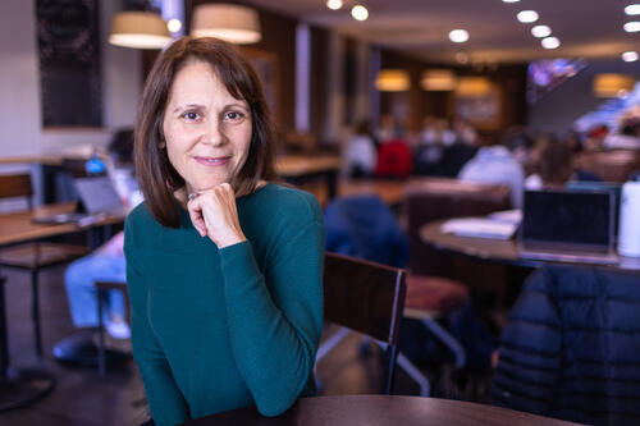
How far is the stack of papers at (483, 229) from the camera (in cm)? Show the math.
Edge pixels: (441, 224), (516, 230)
Actual span: about 34.0 cm
Apparent span = sqrt((516 - 441)^2 + (230 - 224)^2) = 75 px
Focal length: about 570 px
Depth = focal length * actual span / apparent span = 570 * 34.0 / 75 = 258.4 cm
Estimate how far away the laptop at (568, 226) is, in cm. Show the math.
Edge pixels: (520, 226), (615, 226)
Actual span: about 37.3 cm
Apparent span = 615 - 520 = 95 px
Depth = focal length * actual span / apparent span = 570 * 37.3 / 95 = 223.8 cm
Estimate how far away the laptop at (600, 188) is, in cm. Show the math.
Edge pixels: (615, 182), (615, 236)
Actual span: about 22.7 cm
Apparent span = 236 - 182 = 54 px
Depth = focal length * actual span / apparent span = 570 * 22.7 / 54 = 239.6 cm
